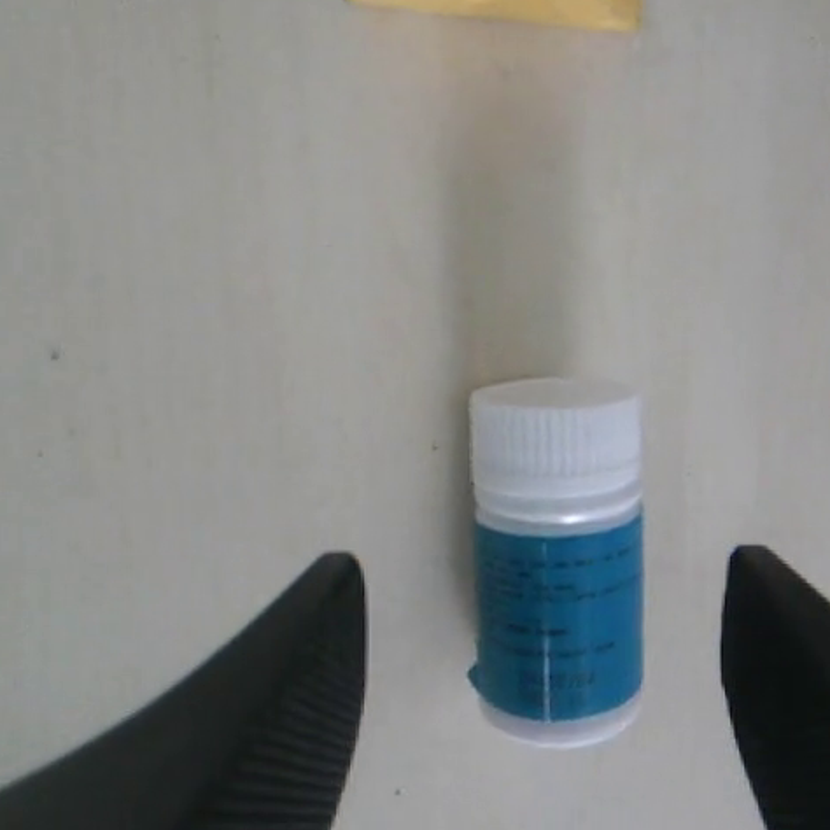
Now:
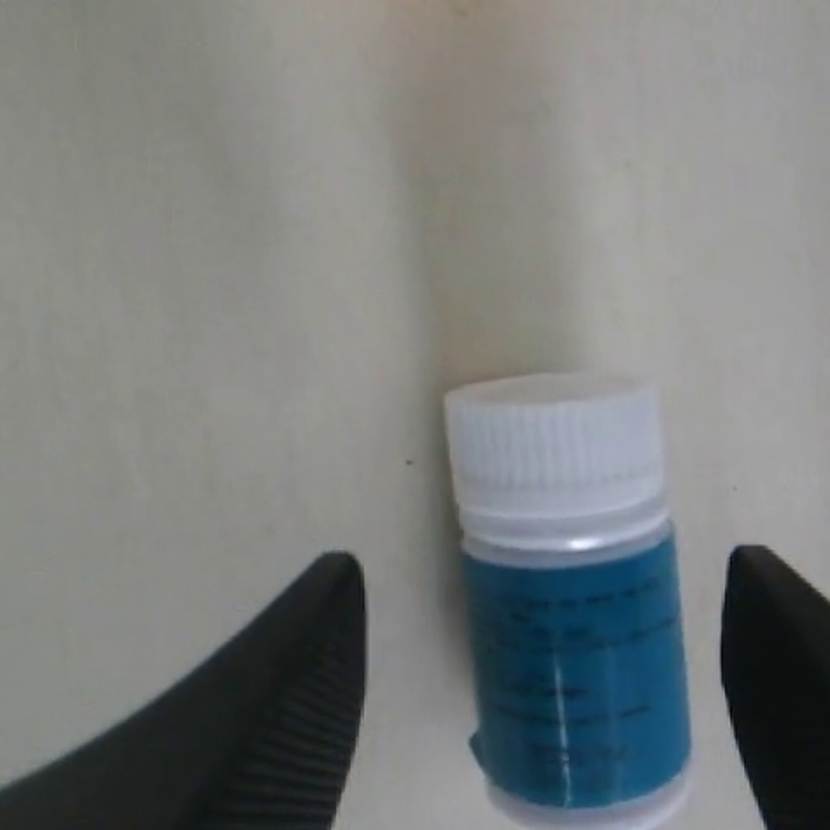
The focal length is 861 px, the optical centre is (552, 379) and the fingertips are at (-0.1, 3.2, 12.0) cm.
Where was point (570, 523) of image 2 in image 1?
[566, 503]
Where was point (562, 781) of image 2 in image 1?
[543, 701]
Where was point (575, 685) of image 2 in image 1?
[560, 627]
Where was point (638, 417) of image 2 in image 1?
[625, 421]
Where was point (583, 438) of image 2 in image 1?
[583, 437]
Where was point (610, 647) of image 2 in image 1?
[589, 598]
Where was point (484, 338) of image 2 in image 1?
[500, 345]
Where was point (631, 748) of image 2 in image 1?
[598, 675]
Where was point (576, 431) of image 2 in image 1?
[578, 431]
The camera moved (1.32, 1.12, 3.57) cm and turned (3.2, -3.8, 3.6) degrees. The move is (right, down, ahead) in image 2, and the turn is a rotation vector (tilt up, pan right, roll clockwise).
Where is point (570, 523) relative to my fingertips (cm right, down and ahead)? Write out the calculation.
In image 1: (566, 503)
Lens distortion: small
Corrected for the turn = (566, 503) rotated by (-3.2, 3.8, -3.6) degrees = (633, 550)
Parallax in x = 633 − 570 = 63 px
Pixels from centre = 633 − 552 = 81 px
Depth = (focal length × move right − pixels from centre × move ahead) ÷ parallax = (861 × 1.32 − 81 × 3.57) ÷ 63 = (1136.52 − 289.17) ÷ 63 = 847.35 ÷ 63 = 13.5 cm
Right of the camera = (x − centre x) × depth ÷ focal length = (570 − 552) × 13.5 ÷ 861 = 0.3 cm
Down from the camera = (y − centre y) × depth ÷ focal length = (523 − 379) × 13.5 ÷ 861 = 2.3 cm
From the fingertips = (right, down, depth) − fingertips = (0.3, 2.3, 13.5) − (-0.1, 3.2, 12.0) = (0.4, -0.9, 1.5) cm
Would closing now pinch that exact spot? no
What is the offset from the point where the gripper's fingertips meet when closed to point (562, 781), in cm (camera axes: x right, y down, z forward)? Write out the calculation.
In image 1: (543, 701)
Lens distortion: small
Corrected for the turn = (543, 701) rotated by (-3.2, 3.8, -3.6) degrees = (623, 756)
Parallax in x = 623 − 562 = 61 px
Pixels from centre = 623 − 552 = 71 px
Depth = (focal length × move right − pixels from centre × move ahead) ÷ parallax = (861 × 1.32 − 71 × 3.57) ÷ 61 = (1136.52 − 253.47) ÷ 61 = 883.05 ÷ 61 = 14.5 cm
Right of the camera = (x − centre x) × depth ÷ focal length = (562 − 552) × 14.5 ÷ 861 = 0.2 cm
Down from the camera = (y − centre y) × depth ÷ focal length = (781 − 379) × 14.5 ÷ 861 = 6.8 cm
From the fingertips = (right, down, depth) − fingertips = (0.2, 6.8, 14.5) − (-0.1, 3.2, 12.0) = (0.3, 3.6, 2.5) cm
Would closing now pinch that exact spot? no
